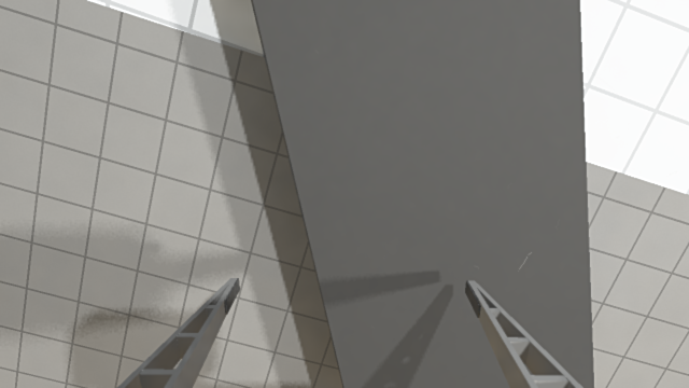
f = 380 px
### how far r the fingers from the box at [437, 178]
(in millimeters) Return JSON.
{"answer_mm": 55}

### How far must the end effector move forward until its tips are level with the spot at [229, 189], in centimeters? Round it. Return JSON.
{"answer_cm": 5}

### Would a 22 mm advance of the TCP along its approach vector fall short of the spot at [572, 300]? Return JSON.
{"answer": false}

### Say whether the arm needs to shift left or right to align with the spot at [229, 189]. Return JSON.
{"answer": "left"}

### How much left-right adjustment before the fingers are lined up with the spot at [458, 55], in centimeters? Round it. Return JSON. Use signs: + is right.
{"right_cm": 4}

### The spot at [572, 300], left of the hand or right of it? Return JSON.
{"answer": "right"}

